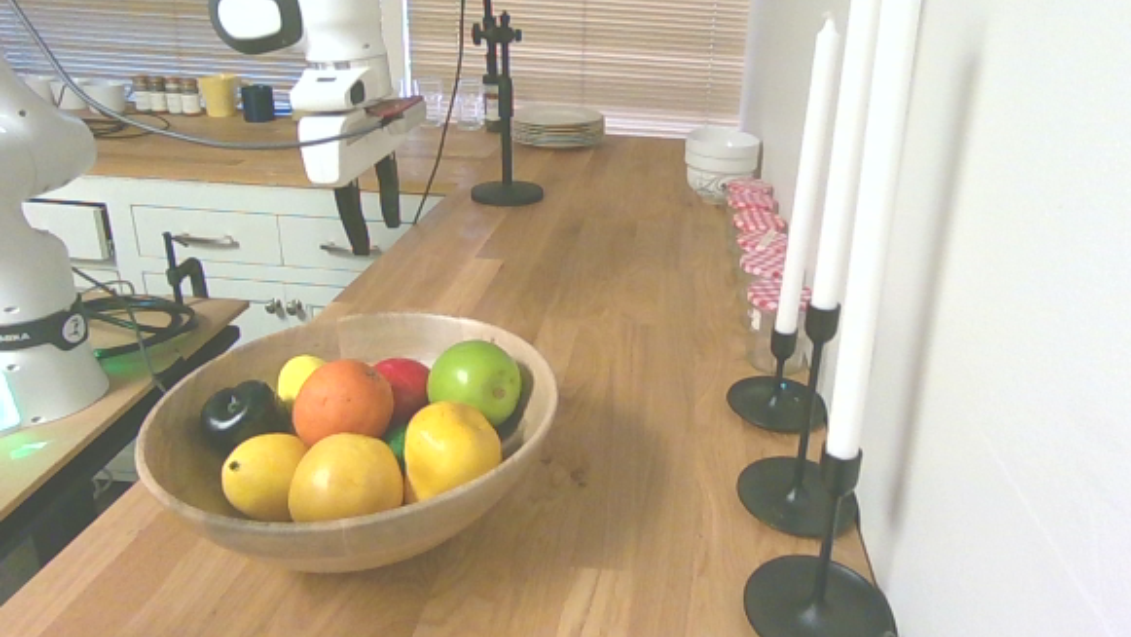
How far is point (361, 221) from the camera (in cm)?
88.0
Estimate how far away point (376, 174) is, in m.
0.959
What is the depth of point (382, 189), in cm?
96.5
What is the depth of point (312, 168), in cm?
81.2
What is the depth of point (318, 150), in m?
0.806
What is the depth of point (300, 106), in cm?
80.2
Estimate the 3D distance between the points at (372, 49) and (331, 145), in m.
0.121
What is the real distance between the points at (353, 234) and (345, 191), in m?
0.057
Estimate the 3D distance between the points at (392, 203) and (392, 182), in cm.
2.8
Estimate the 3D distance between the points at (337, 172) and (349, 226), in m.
0.095
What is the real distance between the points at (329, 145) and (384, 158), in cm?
14.8
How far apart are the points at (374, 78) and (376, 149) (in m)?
0.092
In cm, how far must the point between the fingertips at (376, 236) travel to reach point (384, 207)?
4.7
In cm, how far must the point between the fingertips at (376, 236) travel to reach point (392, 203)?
5.0
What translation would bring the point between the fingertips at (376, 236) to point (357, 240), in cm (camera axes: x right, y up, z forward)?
-0.6, -0.4, -5.1
